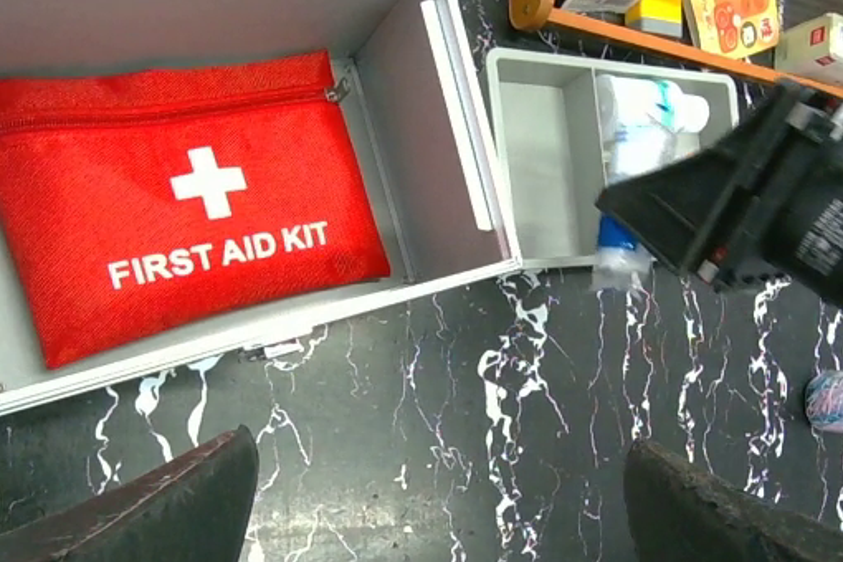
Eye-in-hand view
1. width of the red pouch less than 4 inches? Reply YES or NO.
NO
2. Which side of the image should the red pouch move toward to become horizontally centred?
right
